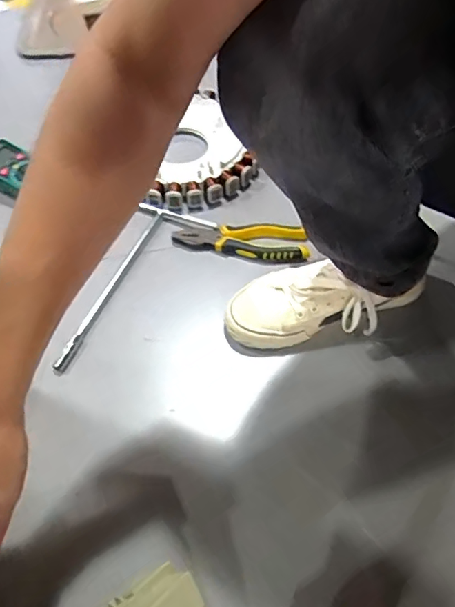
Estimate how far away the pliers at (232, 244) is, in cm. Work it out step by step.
Opposite edges: (172, 240), (306, 240)
Physical span across the line of sight ≈ 18.7 cm
Apparent span = 306 − 172 = 134 px
Focal length ≈ 490 px
Depth = focal length × physical span ÷ apparent span = 490 × 18.7 ÷ 134 = 68.4 cm
